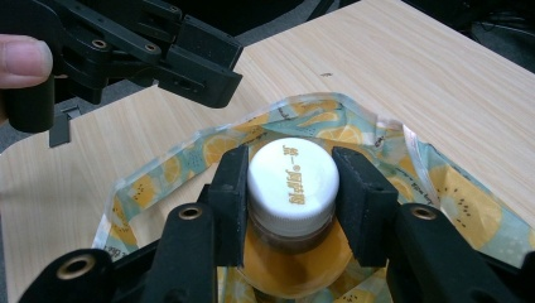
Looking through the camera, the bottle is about 8 cm away.
